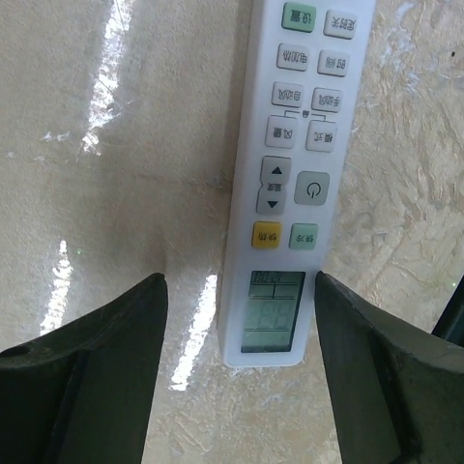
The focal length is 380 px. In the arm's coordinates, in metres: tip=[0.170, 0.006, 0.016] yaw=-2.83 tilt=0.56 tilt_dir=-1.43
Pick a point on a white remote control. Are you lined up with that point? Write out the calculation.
White remote control: pixel (306, 52)
Where the gripper would land: (240, 283)
Error right in the image ≈ 0.020 m
Error up in the image ≈ 0.082 m
Image right, in the arm's axes = (cos(yaw), sin(yaw)) = (cos(-2.83), sin(-2.83)) = (-0.952, -0.307)
Image up, in the arm's axes = (-sin(yaw), cos(yaw)) = (0.307, -0.952)
Move = error right × image right + error up × image up = 0.020 × (-0.952, -0.307) + 0.082 × (0.307, -0.952) = (0.006, -0.084) m
New position = tip + move = (0.170, 0.006) + (0.006, -0.084) = (0.176, -0.078) m
Length of the move = √(0.006² + (-0.084)²) = 0.084 m
Lined up (within 0.02 m)? 0.084 ≥ 0.02, so no
